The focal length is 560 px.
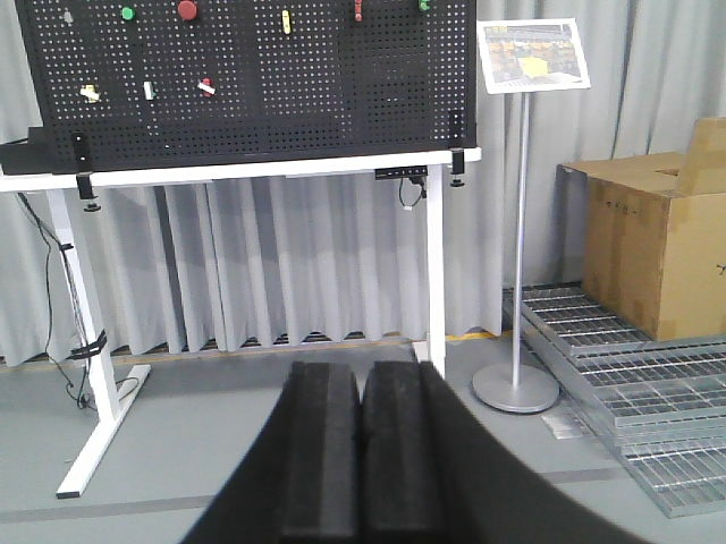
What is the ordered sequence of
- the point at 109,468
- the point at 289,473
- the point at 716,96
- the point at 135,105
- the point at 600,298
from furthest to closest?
the point at 716,96
the point at 600,298
the point at 109,468
the point at 135,105
the point at 289,473

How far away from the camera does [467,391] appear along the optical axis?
1.902 m

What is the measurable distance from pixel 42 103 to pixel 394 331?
4.802 feet

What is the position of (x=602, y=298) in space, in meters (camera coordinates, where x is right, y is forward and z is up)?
(0.856, 2.003, -0.157)

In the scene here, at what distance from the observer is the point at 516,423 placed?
1.731 meters

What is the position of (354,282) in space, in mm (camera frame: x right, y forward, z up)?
(-27, 2191, -111)

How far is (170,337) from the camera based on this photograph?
2.185 metres

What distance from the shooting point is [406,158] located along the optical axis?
1335 mm

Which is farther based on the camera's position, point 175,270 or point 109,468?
point 175,270

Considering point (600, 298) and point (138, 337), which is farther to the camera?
point (138, 337)

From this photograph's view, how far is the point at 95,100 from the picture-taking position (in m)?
1.255

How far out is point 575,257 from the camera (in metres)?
2.374

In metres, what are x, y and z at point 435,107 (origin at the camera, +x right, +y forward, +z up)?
(0.174, 1.330, 0.349)

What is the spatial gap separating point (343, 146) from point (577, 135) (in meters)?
1.250

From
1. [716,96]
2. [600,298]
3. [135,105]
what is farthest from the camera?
[716,96]

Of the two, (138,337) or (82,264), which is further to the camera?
(138,337)

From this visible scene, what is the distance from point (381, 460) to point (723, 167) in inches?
68.37

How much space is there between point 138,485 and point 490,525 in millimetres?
1697

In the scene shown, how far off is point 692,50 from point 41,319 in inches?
103.64

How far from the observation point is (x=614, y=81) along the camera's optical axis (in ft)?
7.014

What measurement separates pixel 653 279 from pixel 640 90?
2.843ft

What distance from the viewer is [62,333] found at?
2183 millimetres

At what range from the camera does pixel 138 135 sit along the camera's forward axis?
1292mm
